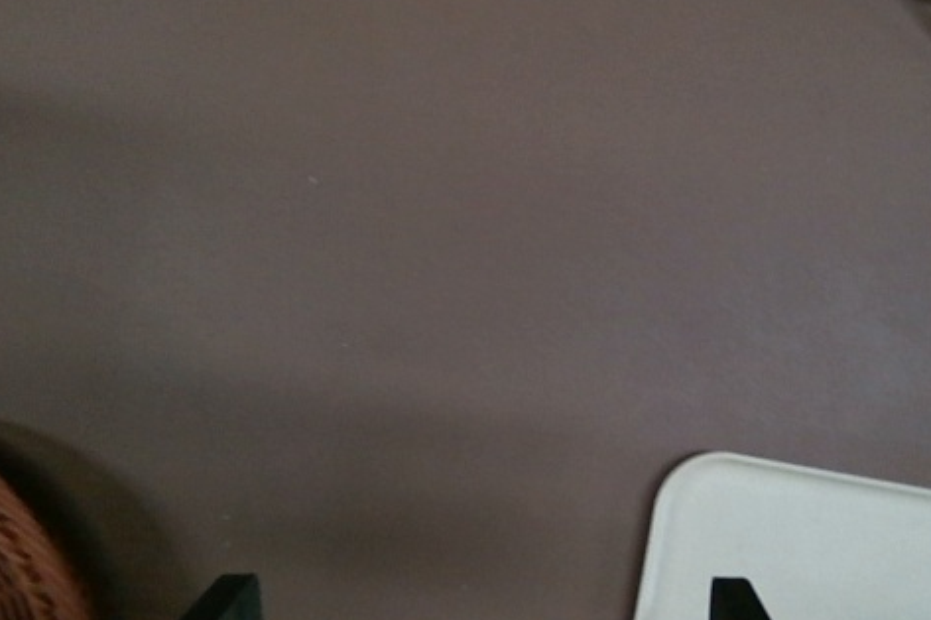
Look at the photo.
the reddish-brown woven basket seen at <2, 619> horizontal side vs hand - Left
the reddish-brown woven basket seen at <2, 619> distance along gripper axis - 0.203 meters
